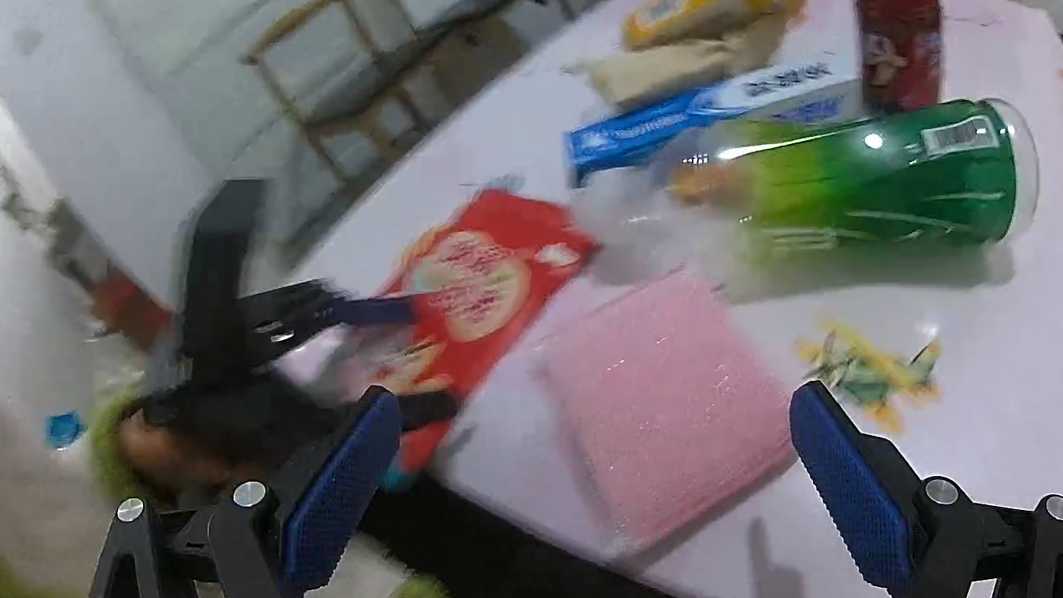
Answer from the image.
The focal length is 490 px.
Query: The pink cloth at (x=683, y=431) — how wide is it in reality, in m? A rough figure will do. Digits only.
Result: 0.10
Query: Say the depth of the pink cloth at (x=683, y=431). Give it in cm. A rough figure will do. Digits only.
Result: 21
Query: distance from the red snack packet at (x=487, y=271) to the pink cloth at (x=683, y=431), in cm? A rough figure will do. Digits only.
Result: 18
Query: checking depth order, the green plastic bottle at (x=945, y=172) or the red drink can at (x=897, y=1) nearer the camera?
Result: green plastic bottle
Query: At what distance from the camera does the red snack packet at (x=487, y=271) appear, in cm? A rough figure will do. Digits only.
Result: 33
